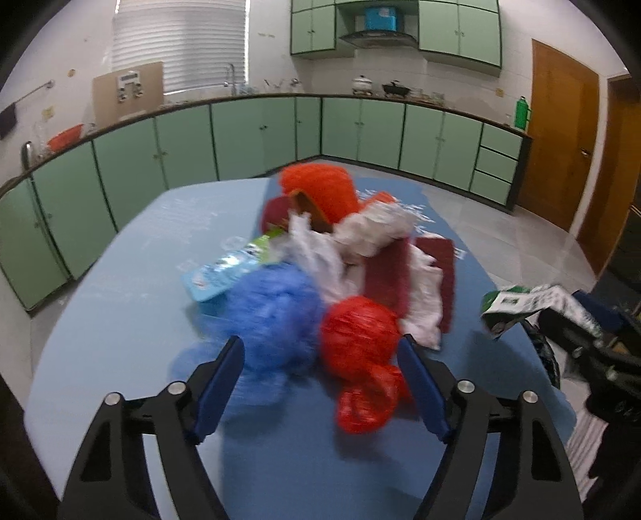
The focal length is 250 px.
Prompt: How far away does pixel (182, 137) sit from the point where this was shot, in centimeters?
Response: Close to 125.4 centimeters.

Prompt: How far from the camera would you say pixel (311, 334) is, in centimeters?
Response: I'd estimate 15.4 centimeters.

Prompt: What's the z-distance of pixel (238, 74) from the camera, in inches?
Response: Around 68.2 inches.

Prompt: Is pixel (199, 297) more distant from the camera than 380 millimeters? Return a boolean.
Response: false

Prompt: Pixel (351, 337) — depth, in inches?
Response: It's roughly 5.7 inches from the lens.

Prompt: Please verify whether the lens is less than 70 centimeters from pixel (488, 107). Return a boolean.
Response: false

